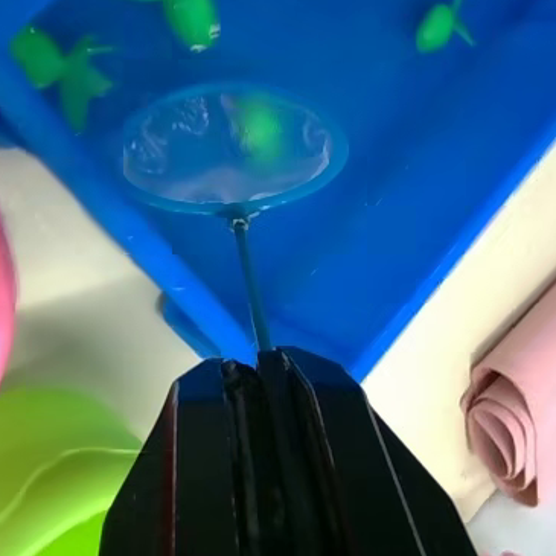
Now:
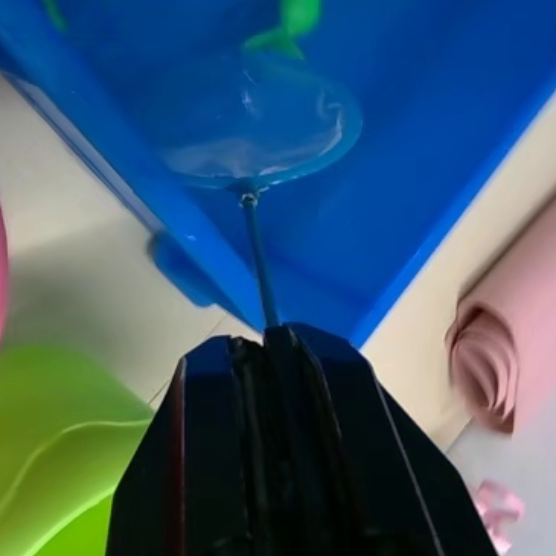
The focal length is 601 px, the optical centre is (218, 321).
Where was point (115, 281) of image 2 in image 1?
[125, 332]
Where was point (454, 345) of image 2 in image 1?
[470, 410]
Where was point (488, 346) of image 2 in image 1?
[502, 411]
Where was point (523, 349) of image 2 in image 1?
[539, 415]
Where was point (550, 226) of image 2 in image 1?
out of view
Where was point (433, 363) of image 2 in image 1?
[448, 427]
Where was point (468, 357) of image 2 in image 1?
[483, 422]
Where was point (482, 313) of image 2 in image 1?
[495, 379]
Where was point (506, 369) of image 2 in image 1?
[522, 434]
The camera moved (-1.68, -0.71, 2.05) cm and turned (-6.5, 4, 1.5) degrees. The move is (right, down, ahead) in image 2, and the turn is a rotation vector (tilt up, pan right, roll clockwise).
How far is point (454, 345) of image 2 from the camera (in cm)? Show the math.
In image 1: (470, 410)
Lens distortion: small
Corrected for the turn = (470, 410) rotated by (6.5, -4, -1.5) degrees = (421, 334)
Shift in x = 421 − 454 = -33 px
Pixels from centre = 421 − 218 = 203 px
Depth = (focal length × move right − pixels from centre × move ahead) ÷ shift = (601 × (-1.68) − 203 × 2.05) ÷ (-33) = (-1009.68 − 416.15) ÷ (-33) = -1425.83 ÷ (-33) = 43.2 cm
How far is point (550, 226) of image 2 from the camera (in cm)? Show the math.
In image 1: out of view, so can't triangulate
Estimated depth ≈ 42.1 cm
